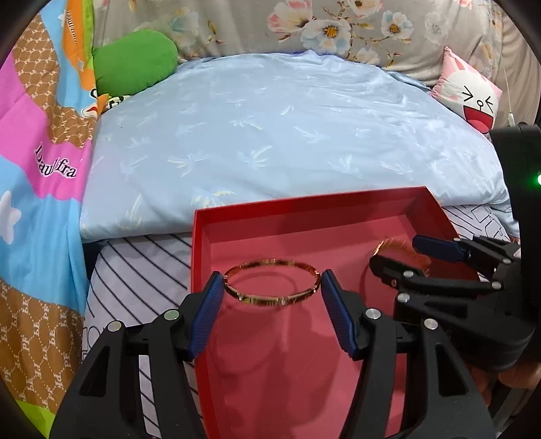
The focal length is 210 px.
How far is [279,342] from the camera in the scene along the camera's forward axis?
14.0cm

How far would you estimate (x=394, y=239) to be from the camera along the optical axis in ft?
0.646

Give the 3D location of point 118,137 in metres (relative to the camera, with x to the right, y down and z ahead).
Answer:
(-0.263, -0.141, 0.267)

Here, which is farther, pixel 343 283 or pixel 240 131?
pixel 240 131

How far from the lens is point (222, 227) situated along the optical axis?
0.179 meters

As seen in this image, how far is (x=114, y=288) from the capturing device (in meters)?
0.160

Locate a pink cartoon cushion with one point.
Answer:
[470, 98]

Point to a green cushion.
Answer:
[135, 61]

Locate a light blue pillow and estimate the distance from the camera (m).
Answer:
(287, 135), 0.255 m

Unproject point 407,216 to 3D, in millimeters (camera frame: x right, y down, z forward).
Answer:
(167, -4, 213)

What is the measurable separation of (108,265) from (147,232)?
2.71 inches

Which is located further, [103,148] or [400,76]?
[400,76]

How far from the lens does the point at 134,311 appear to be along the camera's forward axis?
0.149 metres

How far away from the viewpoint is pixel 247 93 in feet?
1.192

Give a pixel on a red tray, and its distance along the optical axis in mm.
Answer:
[200,243], 156 mm

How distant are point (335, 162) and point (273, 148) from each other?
74 millimetres

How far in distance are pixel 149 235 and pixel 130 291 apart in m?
0.066

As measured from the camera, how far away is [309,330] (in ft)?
0.480

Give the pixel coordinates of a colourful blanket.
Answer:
(41, 169)

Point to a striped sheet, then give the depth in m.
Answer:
(135, 267), 0.177 m

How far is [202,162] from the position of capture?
8.50 inches

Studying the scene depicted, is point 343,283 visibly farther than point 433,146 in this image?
No

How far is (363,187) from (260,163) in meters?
0.113
